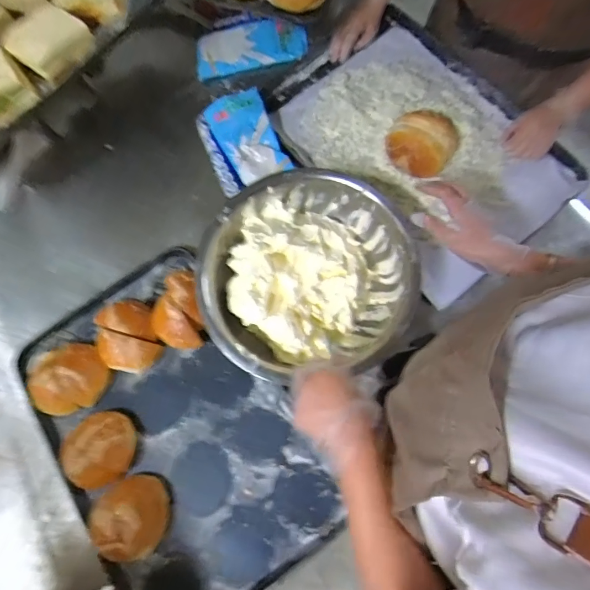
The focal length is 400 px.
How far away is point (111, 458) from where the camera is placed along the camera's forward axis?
0.677 metres

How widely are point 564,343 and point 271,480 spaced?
570 millimetres

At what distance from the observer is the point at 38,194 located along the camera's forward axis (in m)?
0.874

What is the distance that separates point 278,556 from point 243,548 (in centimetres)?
6.1

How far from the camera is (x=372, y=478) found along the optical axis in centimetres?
42.1

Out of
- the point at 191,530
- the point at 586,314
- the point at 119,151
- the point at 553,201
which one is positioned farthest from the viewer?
the point at 119,151

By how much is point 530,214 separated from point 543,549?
0.728 meters

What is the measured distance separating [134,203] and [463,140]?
718 millimetres

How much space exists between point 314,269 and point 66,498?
2.023 ft

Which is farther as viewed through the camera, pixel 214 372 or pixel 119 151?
pixel 119 151

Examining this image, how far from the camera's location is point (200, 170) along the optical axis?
34.29 inches

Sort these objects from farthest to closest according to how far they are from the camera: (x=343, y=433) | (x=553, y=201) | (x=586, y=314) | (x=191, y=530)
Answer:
(x=553, y=201) → (x=191, y=530) → (x=343, y=433) → (x=586, y=314)

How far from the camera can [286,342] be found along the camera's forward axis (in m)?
0.679

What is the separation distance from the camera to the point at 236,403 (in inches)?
29.11

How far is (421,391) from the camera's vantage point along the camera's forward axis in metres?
0.360

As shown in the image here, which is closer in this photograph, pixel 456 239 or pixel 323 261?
pixel 456 239

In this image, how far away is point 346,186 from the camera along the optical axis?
28.34 inches

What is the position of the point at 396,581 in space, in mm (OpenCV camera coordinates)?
(95, 269, 373)

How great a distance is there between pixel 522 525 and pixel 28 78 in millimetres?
961

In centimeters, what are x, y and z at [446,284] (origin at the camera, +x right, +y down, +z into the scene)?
(31.5, -2.2, 82.8)

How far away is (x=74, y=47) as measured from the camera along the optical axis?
732mm

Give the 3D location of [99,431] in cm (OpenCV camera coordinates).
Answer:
(-33.6, 23.5, 68.5)
